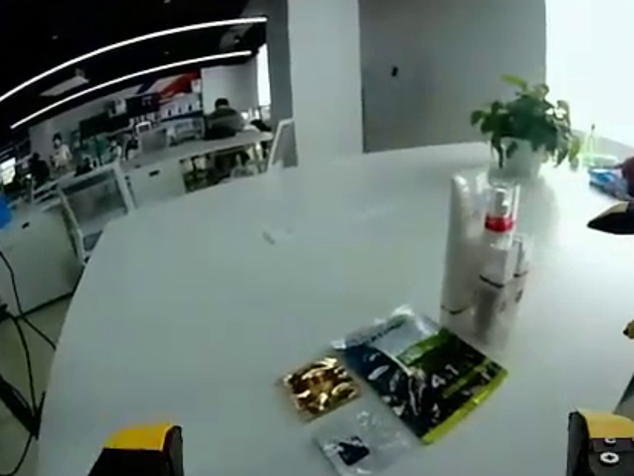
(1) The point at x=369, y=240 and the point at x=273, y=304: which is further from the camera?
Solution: point at x=369, y=240
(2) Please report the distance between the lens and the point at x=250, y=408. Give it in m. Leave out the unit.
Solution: 0.280
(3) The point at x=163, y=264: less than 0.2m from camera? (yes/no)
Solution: no
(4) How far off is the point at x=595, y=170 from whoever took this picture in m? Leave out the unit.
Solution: 0.851
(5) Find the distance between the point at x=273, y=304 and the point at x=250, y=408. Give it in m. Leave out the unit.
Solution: 0.171
